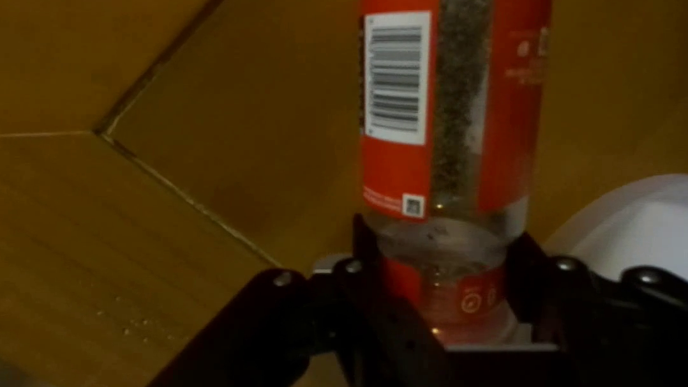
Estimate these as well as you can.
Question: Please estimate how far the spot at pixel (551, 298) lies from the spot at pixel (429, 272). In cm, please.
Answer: around 3.3 centimetres

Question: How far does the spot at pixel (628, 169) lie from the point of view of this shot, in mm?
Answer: around 202 millimetres

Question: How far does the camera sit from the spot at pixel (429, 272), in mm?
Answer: around 133 millimetres

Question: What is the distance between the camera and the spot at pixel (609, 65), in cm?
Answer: around 18.4 centimetres

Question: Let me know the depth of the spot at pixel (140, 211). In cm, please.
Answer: around 16.0 centimetres

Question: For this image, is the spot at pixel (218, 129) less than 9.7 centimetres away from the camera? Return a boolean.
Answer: false

